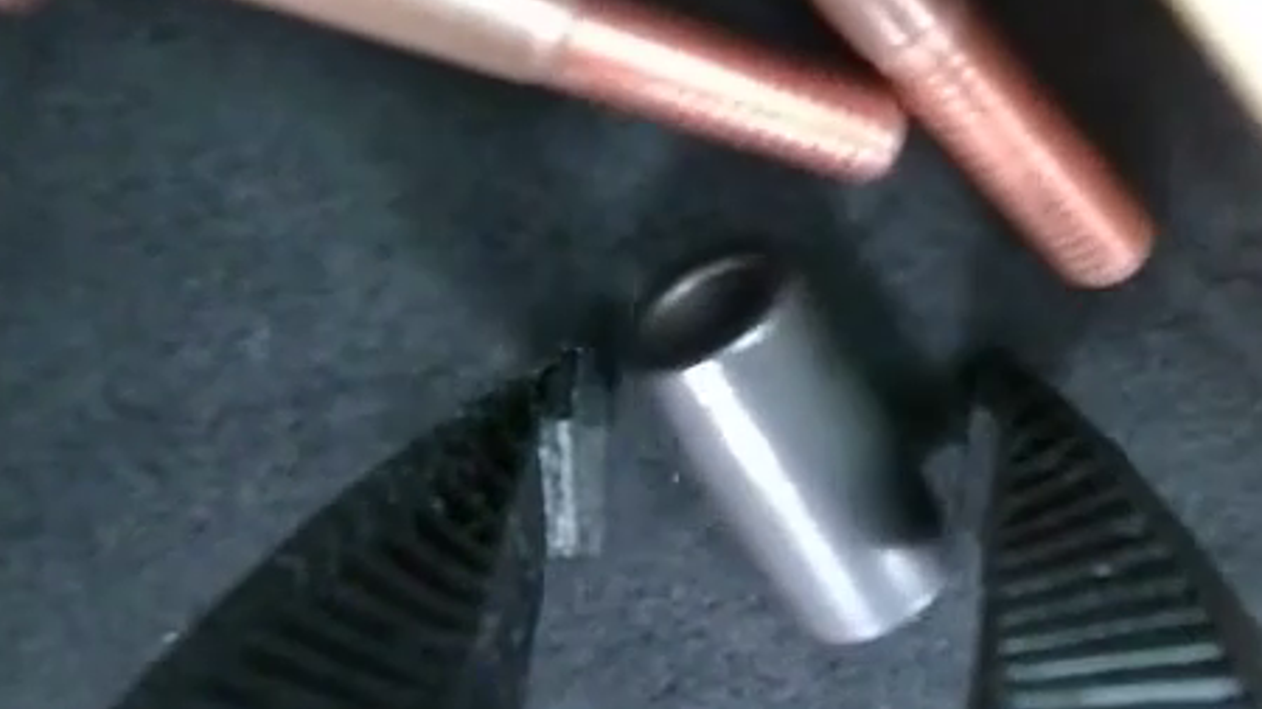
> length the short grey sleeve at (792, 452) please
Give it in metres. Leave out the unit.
0.043
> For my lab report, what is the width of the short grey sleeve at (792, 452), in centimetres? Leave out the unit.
2.0
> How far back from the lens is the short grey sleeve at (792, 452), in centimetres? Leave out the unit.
12.2
